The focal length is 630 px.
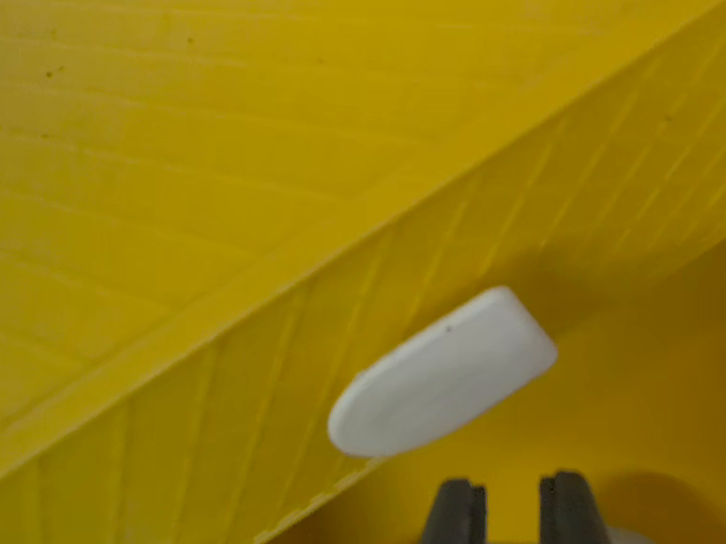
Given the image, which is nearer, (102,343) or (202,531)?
(102,343)

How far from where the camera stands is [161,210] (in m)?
0.108

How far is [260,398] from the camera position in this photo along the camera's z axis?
10.7 centimetres

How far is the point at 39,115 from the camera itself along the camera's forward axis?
13.4 cm

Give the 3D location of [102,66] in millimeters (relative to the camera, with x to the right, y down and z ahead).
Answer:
(-48, -38, 131)

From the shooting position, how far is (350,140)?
0.095 m

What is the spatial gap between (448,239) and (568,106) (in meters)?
0.025

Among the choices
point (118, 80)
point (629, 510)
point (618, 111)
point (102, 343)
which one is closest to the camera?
point (618, 111)

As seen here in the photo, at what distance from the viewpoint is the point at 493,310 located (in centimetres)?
9.3

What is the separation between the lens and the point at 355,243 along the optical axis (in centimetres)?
8.5

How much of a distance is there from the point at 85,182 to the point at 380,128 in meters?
0.055

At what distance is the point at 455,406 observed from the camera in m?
0.107

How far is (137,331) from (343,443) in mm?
34

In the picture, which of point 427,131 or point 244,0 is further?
point 244,0

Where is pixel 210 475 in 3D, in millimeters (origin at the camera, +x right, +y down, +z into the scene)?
(-23, 30, 119)

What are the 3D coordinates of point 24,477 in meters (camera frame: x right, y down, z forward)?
(-0.043, 0.024, 0.102)

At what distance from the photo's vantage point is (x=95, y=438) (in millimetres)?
100

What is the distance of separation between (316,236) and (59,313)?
0.045 metres

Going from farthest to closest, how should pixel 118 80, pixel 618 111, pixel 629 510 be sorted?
pixel 629 510 → pixel 118 80 → pixel 618 111

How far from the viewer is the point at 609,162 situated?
0.290 ft

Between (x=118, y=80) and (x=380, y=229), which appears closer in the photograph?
(x=380, y=229)

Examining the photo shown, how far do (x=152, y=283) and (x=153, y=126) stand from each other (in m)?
0.029

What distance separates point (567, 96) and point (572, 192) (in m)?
0.018
